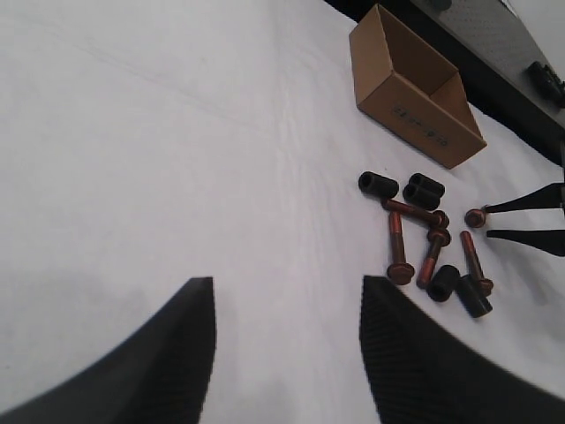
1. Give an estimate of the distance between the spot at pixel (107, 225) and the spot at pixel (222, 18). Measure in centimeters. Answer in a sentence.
The real-world distance between the spot at pixel (107, 225) and the spot at pixel (222, 18) is approximately 24.5 centimetres.
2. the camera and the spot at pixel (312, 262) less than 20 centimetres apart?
No.
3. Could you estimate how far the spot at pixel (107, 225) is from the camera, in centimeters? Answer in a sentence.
The z-distance from the camera to the spot at pixel (107, 225) is 21.8 centimetres.
